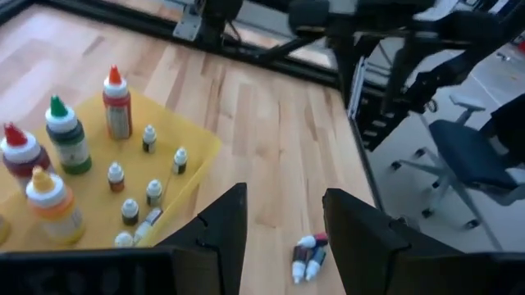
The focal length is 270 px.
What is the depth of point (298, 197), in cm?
44.6
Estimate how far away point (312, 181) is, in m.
0.478
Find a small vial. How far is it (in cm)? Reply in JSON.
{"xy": [130, 206], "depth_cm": 30.8}
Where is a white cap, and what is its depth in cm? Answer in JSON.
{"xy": [116, 172], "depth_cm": 32.8}
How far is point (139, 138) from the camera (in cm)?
42.0
